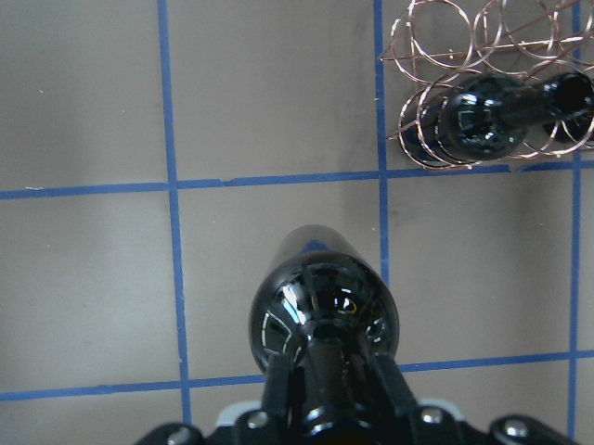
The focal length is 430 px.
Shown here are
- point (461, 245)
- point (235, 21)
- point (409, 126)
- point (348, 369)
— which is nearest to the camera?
point (348, 369)

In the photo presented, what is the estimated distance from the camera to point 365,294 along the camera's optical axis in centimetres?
21.2

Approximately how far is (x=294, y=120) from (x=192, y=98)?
0.118m

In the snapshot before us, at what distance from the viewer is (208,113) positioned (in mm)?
489

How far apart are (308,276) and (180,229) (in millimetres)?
319

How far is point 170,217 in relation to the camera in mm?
496

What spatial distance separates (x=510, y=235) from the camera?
52.1 centimetres

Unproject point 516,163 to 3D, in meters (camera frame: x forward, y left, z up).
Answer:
(0.514, -0.256, 0.067)

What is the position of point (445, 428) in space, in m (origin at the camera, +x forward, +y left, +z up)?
(0.106, -0.036, -0.052)

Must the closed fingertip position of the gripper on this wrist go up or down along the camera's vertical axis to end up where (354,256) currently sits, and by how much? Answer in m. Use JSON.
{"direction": "up", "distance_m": 0.040}

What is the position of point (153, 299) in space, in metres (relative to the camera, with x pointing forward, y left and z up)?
(0.503, 0.175, -0.094)

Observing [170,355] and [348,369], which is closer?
[348,369]

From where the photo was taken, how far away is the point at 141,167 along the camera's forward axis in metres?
0.490

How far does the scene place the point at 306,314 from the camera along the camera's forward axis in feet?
0.649

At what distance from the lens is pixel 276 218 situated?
503 millimetres

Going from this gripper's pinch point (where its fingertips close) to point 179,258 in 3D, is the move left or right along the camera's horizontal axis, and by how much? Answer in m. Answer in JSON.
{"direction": "left", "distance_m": 0.154}

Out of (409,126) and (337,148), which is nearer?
(409,126)

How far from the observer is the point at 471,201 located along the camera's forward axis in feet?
1.688

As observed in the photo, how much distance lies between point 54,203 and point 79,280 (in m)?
0.093

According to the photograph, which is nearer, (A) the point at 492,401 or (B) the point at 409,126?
(B) the point at 409,126

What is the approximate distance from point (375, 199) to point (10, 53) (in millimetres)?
442

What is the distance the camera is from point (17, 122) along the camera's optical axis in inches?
18.81

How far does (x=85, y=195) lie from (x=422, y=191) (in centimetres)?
39.1

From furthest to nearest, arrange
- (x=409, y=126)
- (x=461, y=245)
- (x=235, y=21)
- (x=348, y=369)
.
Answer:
(x=461, y=245)
(x=235, y=21)
(x=409, y=126)
(x=348, y=369)

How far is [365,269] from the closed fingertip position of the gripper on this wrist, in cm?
7.8

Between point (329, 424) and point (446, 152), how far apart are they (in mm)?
305

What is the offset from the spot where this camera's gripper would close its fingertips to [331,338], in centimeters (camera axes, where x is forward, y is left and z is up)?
(1.6, -0.1, 1.1)
